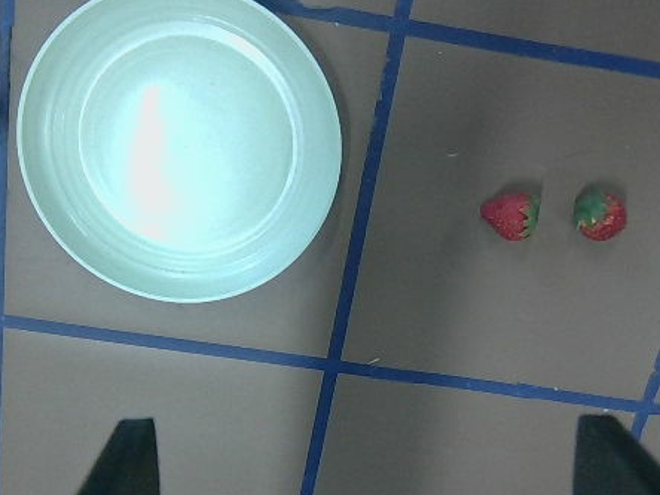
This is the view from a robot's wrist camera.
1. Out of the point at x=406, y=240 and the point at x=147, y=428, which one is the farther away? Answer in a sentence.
It's the point at x=406, y=240.
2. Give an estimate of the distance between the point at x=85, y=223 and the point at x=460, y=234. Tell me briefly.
246 mm
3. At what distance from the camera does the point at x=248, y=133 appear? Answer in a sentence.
It's roughly 439 mm from the lens.
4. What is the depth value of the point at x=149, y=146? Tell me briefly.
438 mm or so.
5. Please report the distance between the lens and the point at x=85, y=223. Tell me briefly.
Close to 442 mm.
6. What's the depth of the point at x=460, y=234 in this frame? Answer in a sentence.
Its depth is about 473 mm.
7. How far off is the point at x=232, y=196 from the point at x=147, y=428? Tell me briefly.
322 mm or so.
